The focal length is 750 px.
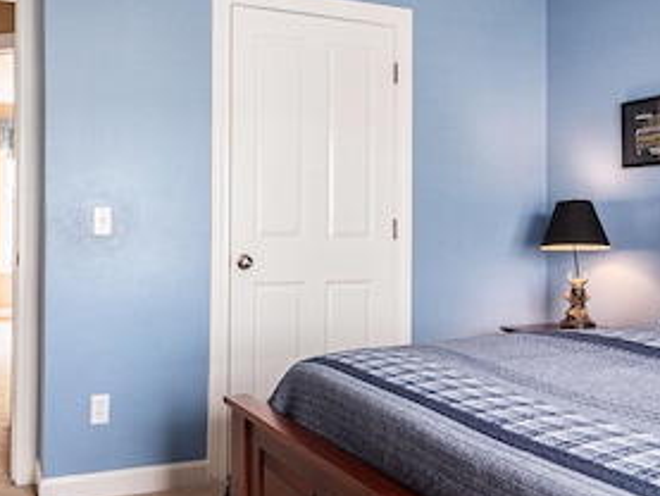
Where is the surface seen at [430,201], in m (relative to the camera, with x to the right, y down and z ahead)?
(0.49, -0.23, 3.74)

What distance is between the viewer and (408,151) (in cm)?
367

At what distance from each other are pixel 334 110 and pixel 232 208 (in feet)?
2.26

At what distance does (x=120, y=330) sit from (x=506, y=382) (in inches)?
73.3

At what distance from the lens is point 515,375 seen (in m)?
1.77

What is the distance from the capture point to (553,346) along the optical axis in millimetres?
2143

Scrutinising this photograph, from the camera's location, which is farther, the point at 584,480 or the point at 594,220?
the point at 594,220

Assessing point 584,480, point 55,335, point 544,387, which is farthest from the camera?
point 55,335

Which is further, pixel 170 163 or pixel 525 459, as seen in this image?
pixel 170 163

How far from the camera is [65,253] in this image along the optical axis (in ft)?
9.68

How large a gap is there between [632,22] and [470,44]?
745 millimetres

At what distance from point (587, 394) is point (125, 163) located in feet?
6.90

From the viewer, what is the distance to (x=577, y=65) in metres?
3.85

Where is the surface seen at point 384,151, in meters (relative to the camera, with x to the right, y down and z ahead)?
(0.26, -0.47, 3.62)

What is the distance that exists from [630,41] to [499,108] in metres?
0.68

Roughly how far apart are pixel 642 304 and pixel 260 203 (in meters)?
1.80

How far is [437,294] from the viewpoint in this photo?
149 inches

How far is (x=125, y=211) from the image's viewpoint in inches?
120

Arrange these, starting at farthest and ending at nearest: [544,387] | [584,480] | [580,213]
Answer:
[580,213] > [544,387] > [584,480]

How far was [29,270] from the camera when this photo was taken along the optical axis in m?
3.08

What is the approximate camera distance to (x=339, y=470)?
1.59m

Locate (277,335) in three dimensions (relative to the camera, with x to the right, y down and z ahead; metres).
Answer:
(-0.24, 0.39, 3.39)
